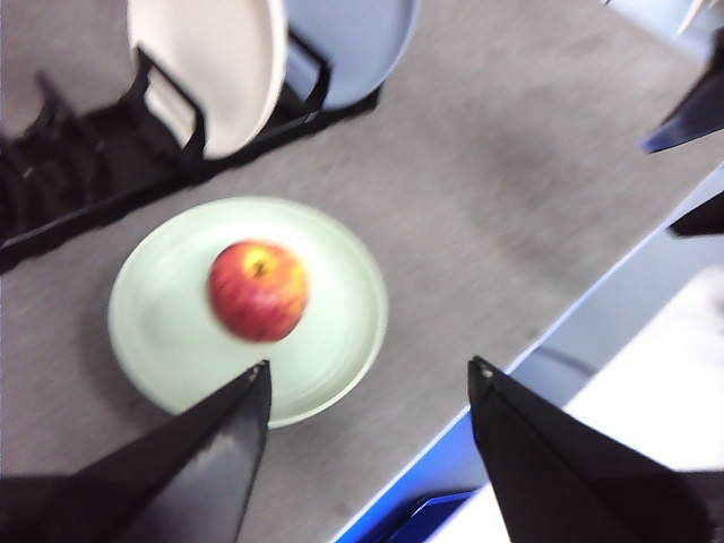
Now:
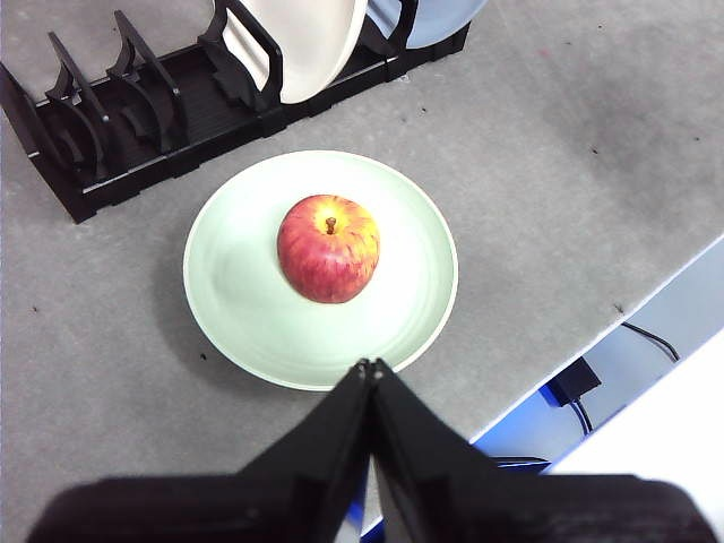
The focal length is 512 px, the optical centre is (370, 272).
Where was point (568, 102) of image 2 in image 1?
[474, 153]
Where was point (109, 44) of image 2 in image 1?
[31, 102]
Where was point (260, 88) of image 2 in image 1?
[184, 144]
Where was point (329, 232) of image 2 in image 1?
[258, 276]
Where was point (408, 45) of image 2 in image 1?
[326, 105]
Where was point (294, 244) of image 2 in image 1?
[224, 288]
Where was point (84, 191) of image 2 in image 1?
[3, 246]
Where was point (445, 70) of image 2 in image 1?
[361, 126]
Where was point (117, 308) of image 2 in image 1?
[37, 362]
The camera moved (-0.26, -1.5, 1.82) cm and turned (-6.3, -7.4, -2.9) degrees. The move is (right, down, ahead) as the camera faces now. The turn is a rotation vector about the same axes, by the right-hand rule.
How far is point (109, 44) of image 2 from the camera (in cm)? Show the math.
Match in image 1: (31, 102)
Lens distortion: small
Without the rotation = (31, 102) rotated by (6.3, 7.4, 2.9) degrees = (117, 37)
Disparity in x = 117 - 109 = 8 px, too small to triangulate
Depth by eye ≈ 49.1 cm
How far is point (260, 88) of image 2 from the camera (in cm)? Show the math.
Match in image 1: (184, 144)
Lens distortion: small
Without the rotation = (184, 144) rotated by (6.3, 7.4, 2.9) degrees = (259, 81)
Disparity in y = 81 - 88 = -7 px, too small to triangulate
Depth by eye ≈ 44.8 cm
